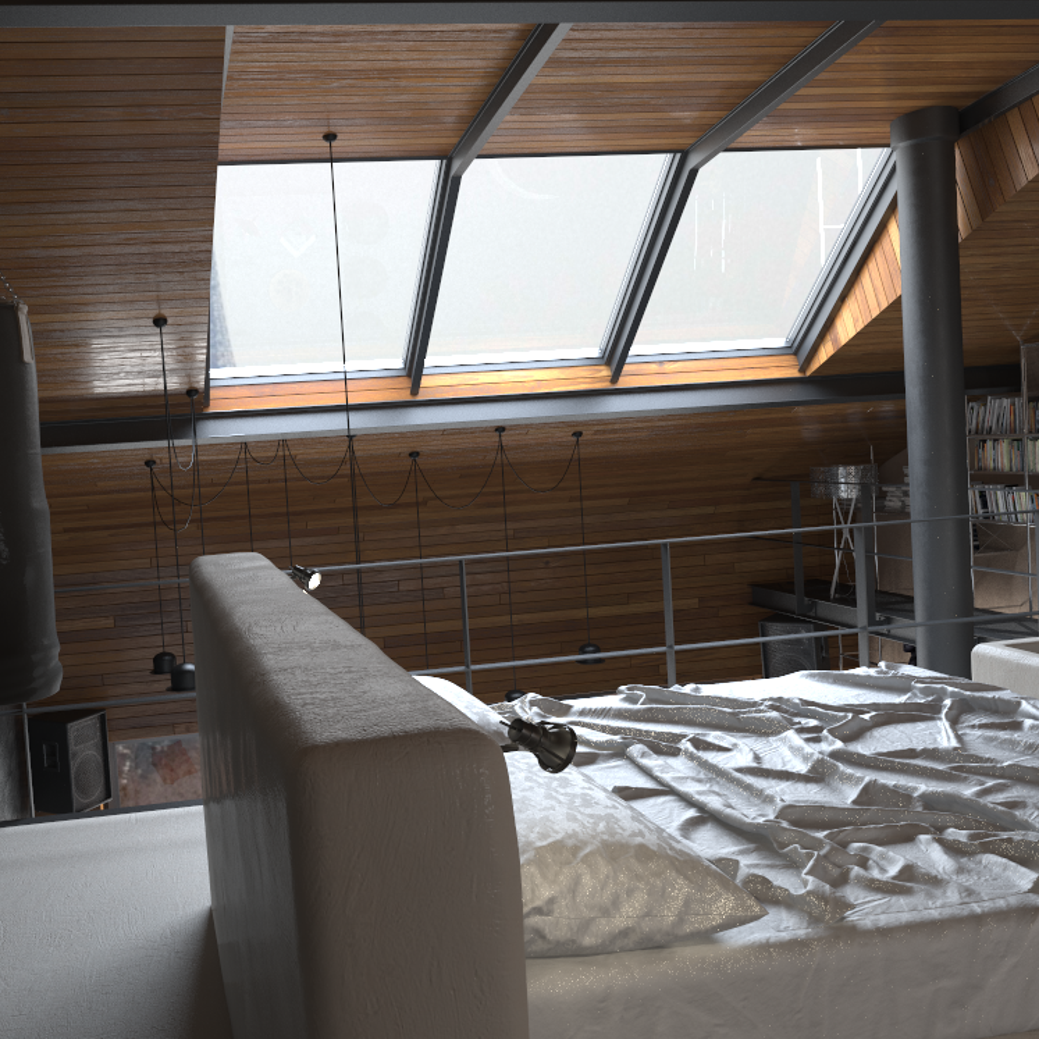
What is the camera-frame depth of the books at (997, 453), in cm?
838.3
